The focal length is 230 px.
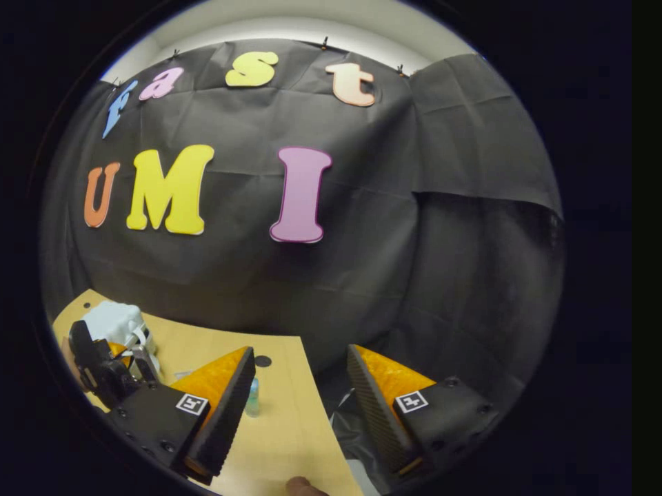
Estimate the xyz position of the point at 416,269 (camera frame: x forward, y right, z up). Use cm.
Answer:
(82.9, 33.4, -8.3)

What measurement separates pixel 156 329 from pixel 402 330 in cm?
93.8

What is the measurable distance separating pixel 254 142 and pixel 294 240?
1.250 feet

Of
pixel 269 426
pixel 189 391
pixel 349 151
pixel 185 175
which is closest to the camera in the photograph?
pixel 189 391

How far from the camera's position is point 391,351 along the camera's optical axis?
83.8 centimetres

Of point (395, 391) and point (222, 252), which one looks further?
point (222, 252)

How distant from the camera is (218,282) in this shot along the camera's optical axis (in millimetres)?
649

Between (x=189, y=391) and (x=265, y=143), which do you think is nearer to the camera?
(x=189, y=391)

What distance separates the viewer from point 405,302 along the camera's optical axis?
0.844m

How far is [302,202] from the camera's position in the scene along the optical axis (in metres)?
0.659

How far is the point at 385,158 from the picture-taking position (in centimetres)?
77.0

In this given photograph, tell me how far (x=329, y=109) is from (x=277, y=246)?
583 millimetres

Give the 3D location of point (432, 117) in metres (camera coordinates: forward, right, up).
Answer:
(0.717, 0.442, 0.614)

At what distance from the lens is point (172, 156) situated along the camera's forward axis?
0.556 m

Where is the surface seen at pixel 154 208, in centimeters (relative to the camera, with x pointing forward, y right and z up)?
(56.5, -56.3, 16.8)

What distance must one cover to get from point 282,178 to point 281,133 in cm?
18.3

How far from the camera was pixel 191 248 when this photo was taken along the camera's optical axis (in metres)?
0.612

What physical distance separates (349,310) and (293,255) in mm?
309

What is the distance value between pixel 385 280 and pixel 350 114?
27.38 inches

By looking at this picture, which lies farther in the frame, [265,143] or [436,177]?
[436,177]

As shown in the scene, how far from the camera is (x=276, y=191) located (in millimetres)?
636

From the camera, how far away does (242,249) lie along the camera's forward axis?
0.644 meters

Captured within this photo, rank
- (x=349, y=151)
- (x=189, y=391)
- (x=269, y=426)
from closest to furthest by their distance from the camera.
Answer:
1. (x=189, y=391)
2. (x=269, y=426)
3. (x=349, y=151)
